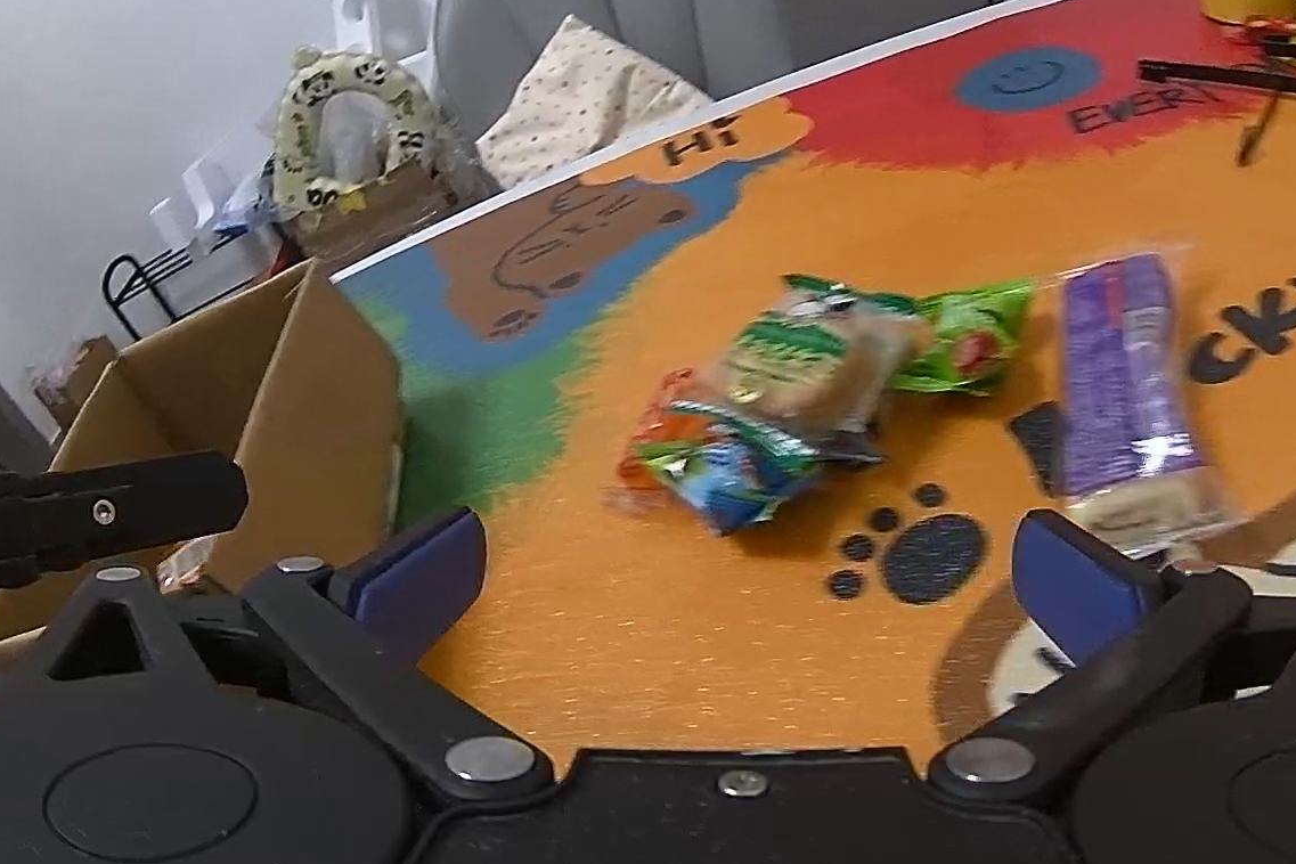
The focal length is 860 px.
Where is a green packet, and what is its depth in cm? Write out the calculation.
Position in the image: (968, 352)
Edge pixels: (930, 326), (1013, 351)
Apparent size = sqrt((1013 - 930)**2 + (351 - 326)**2) = 87 px
Real size ~ 3.3 cm
Depth = focal length * real size / apparent size = 860 * 3.3 / 87 = 32.6 cm
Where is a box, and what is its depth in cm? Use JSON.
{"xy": [277, 377], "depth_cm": 30.8}
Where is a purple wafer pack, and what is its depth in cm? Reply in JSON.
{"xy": [1126, 420], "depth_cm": 24.6}
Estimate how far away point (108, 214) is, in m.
1.964
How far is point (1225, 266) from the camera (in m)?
0.324
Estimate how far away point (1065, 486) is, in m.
0.271
